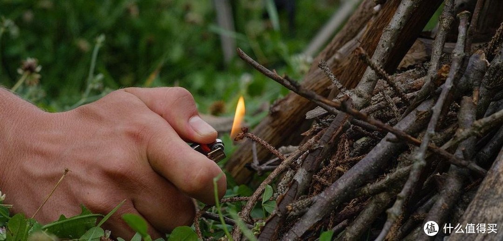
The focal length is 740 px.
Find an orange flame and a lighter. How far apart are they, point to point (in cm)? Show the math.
Orange flame: at (238, 118), depth ≈ 52.0 cm
Lighter: at (211, 150), depth ≈ 48.4 cm
Difference in the image plane ≈ 2.6 cm
Depth difference = 52.0 − 48.4 = 3.6 cm
Total distance = √(difference in the image plane² + depth difference²) = √(2.6² + 3.6²) = 4.4 cm
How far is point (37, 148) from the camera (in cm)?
51.9
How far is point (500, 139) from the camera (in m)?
0.44
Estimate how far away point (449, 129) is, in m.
0.44
